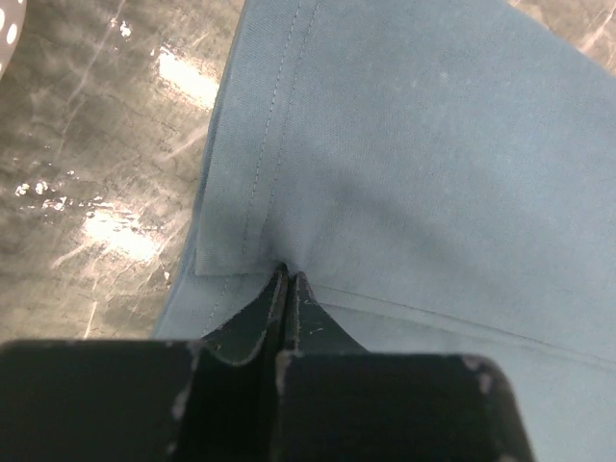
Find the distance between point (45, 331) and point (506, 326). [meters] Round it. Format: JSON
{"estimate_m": 0.20}
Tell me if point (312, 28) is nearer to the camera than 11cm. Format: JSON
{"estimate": false}
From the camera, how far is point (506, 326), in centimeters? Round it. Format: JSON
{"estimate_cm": 19}
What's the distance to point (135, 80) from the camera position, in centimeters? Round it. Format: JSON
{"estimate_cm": 13}
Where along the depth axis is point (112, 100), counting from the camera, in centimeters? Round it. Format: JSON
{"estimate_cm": 13}
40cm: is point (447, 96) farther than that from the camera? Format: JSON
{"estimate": false}
